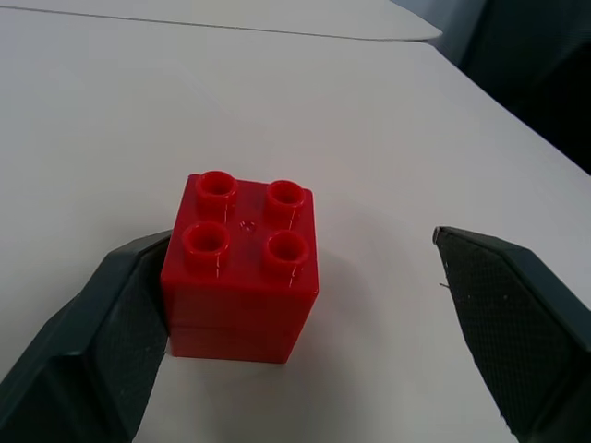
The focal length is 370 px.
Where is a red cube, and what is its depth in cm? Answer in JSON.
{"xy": [238, 279], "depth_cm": 7.2}
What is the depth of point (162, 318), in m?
0.083
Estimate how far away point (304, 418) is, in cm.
9.1
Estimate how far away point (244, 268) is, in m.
0.075
